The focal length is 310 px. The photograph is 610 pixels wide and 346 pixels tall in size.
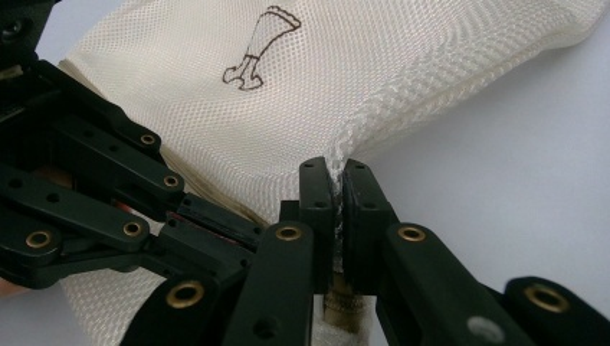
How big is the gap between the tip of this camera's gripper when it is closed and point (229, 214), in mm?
36

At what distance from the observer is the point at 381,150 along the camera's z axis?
6.73 inches

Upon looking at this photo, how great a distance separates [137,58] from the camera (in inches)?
11.58

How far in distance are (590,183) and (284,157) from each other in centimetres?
16.3

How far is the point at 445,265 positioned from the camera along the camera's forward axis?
0.061 metres

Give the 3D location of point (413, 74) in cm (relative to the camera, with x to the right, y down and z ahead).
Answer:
(4.9, -4.5, 13.9)

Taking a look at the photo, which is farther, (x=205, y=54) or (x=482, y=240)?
(x=205, y=54)

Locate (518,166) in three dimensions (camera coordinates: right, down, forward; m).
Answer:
(0.116, -0.004, 0.167)

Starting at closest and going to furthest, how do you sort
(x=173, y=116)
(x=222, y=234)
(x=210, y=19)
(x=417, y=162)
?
(x=222, y=234), (x=417, y=162), (x=173, y=116), (x=210, y=19)

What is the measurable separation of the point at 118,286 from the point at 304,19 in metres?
0.226

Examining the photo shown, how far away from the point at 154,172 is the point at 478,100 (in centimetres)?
19.0

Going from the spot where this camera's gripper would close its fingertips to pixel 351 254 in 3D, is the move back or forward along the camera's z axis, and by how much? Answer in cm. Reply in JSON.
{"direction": "back", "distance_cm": 2.8}

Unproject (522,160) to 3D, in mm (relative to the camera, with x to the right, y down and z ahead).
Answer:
(119, -7, 168)

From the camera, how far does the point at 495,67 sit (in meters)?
0.158

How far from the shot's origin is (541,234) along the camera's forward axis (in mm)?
146

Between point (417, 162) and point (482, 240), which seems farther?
point (417, 162)

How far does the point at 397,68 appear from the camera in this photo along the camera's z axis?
0.203 metres

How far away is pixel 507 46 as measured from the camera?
156mm

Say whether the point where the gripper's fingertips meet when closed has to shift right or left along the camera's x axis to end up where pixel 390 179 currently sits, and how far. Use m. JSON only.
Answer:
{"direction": "right", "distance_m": 0.040}

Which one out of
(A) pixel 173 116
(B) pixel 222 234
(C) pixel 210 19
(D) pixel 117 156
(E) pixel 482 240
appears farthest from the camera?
(C) pixel 210 19

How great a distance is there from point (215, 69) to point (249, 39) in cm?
3.9

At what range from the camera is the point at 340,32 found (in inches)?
9.17

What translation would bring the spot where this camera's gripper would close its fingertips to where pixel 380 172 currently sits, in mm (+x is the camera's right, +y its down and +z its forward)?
(36, -9, 69)

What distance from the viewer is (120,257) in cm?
10.7

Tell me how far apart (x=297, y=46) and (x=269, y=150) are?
9.1cm

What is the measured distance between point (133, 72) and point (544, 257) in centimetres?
32.9
